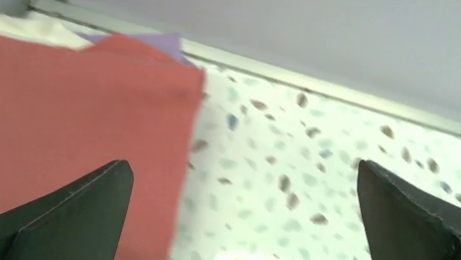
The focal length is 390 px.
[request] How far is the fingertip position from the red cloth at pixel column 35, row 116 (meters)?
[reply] 0.306 meters
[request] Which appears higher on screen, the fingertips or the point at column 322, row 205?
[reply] the fingertips
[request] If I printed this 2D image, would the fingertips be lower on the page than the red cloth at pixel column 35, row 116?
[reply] yes
